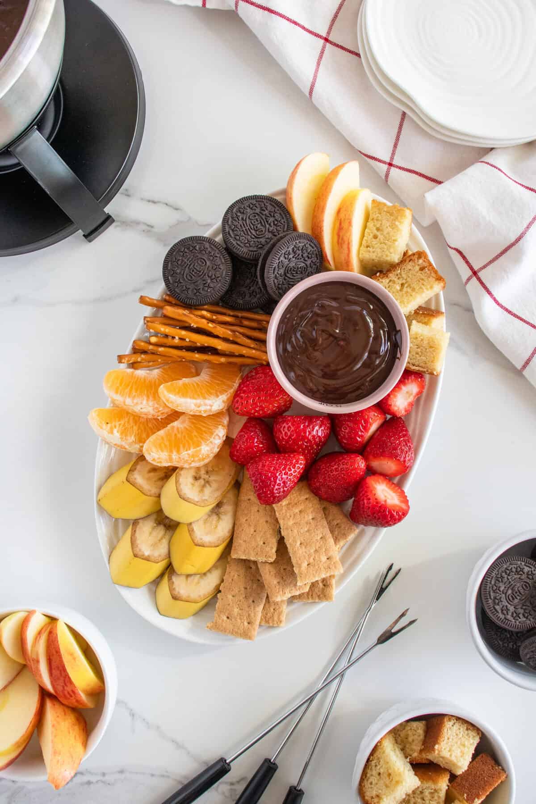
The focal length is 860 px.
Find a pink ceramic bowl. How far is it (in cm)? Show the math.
Pixel: (391, 309)
Edges: (332, 412), (346, 271)
Size in pixels = √((346 - 332)² + (412 - 271)²) = 142 px
Actual size ≈ 8.8 cm
Depth = focal length × actual size / size in pixels = 860 × 8.8 / 142 = 53.3 cm
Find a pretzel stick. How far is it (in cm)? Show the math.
Pixel: (200, 355)
Edges: (119, 355), (264, 362)
Size in pixels = √((264 - 119)² + (362 - 355)²) = 145 px
Actual size ≈ 9.7 cm
Depth = focal length × actual size / size in pixels = 860 × 9.7 / 145 = 57.5 cm
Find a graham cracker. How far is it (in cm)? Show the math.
Pixel: (307, 535)
Edges: (293, 488), (320, 577)
Size in pixels = √((320 - 293)² + (577 - 488)²) = 93 px
Actual size ≈ 6.1 cm
Depth = focal length × actual size / size in pixels = 860 × 6.1 / 93 = 56.4 cm
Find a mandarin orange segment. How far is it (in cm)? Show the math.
Pixel: (127, 427)
Edges: (91, 425), (176, 420)
Size in pixels = √((176 - 91)² + (425 - 420)²) = 85 px
Actual size ≈ 5.7 cm
Depth = focal length × actual size / size in pixels = 860 × 5.7 / 85 = 57.7 cm
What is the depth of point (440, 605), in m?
0.616
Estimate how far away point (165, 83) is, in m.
0.622
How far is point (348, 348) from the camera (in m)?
0.528
